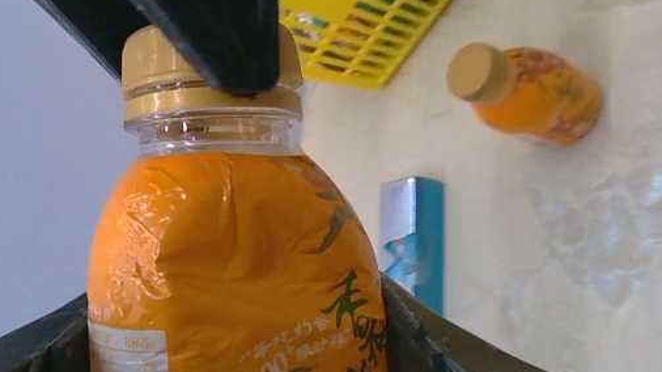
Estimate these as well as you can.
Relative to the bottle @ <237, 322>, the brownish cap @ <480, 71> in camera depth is farther.
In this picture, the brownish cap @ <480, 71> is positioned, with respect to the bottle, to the right.
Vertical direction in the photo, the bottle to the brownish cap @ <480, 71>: up.
